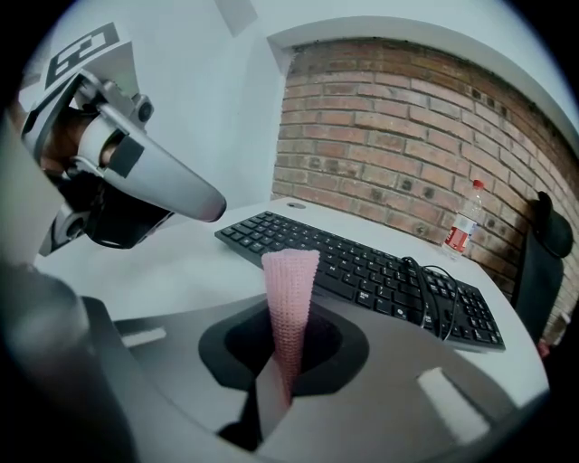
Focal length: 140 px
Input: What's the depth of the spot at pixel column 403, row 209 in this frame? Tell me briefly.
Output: Around 36.7 cm.
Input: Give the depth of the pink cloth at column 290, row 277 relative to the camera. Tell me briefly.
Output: Around 7.0 cm.
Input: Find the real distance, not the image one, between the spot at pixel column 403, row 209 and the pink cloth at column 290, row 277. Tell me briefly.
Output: That's roughly 47.8 cm.
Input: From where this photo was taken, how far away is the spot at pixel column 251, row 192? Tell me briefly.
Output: It's 54.2 cm away.
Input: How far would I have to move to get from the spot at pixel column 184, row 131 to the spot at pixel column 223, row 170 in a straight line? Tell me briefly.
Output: Somewhere around 17.6 cm.
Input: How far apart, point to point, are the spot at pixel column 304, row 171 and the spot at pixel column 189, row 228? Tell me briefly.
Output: My estimate is 43.4 cm.
